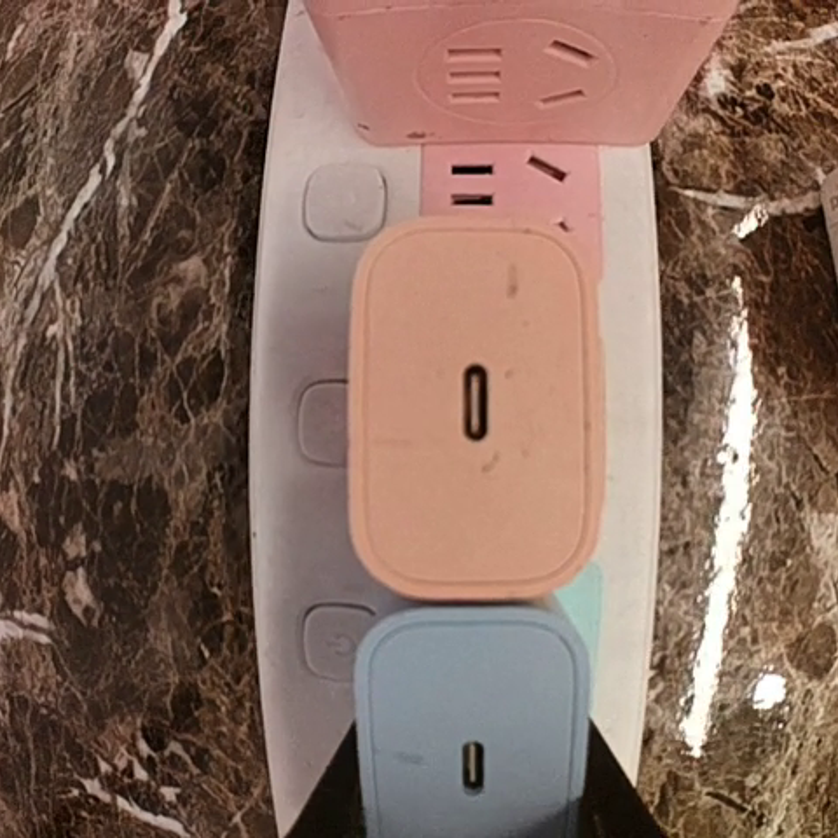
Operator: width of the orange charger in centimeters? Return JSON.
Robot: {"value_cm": 2.7}
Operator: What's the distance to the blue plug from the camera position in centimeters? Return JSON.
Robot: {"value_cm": 6.4}
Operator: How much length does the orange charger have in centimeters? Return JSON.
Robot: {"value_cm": 4.2}
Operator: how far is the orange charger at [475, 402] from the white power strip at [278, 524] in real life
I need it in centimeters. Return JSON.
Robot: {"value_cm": 6.0}
